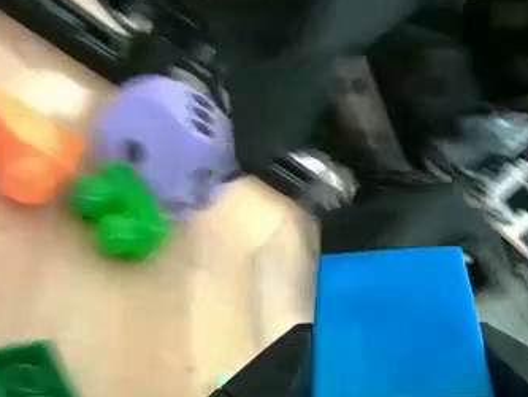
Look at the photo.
Does a 0.2 m opening suffice to grasp the purple die across its width? Answer in JSON.
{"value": true}

Who's farther from the camera here, the purple die or the blue brick located at (401, 362)? Answer in JSON.
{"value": "purple die"}

Taking depth into account, what's the distance between the blue brick located at (401, 362) and the purple die located at (162, 131) in metres? Answer in JSON.
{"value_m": 0.309}

